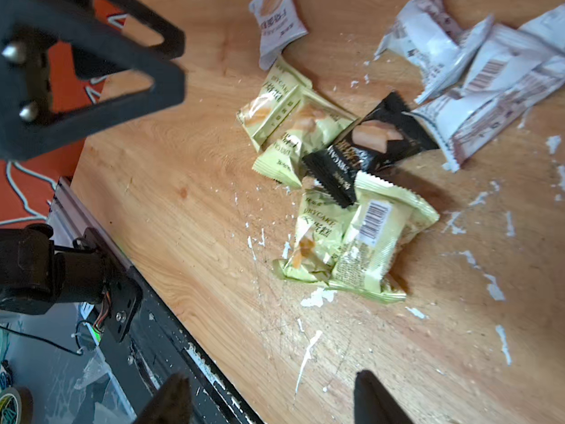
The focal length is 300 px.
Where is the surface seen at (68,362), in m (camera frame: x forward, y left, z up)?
(0.454, 0.333, -0.218)

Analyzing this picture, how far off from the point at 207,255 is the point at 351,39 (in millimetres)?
233

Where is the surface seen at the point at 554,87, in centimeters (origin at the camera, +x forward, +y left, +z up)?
(16.5, -14.2, 6.0)

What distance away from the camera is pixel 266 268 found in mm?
271

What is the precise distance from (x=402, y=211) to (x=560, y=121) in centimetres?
9.5

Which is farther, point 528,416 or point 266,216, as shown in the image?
point 266,216

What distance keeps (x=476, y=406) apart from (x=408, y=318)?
0.05m

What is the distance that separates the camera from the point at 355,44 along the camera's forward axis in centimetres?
26.2

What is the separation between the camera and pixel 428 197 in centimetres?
20.9

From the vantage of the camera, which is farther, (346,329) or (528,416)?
(346,329)

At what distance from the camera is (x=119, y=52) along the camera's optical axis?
11.8cm

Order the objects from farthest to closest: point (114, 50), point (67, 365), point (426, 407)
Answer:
point (67, 365), point (426, 407), point (114, 50)

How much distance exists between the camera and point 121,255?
1.382 ft

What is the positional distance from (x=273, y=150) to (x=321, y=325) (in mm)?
135

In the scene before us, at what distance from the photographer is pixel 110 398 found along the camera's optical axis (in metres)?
0.37

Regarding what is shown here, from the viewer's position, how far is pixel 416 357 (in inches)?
7.60

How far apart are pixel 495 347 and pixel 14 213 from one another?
0.76 metres

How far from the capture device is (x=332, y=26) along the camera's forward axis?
27.9 cm

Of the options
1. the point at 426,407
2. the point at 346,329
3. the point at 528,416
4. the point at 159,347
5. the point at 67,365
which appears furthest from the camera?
the point at 67,365

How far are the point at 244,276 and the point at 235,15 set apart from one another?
0.29m

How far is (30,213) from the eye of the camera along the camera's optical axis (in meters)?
0.59

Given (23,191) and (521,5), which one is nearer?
(521,5)

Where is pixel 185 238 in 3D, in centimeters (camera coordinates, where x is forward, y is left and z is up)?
(34.3, 11.2, -2.8)
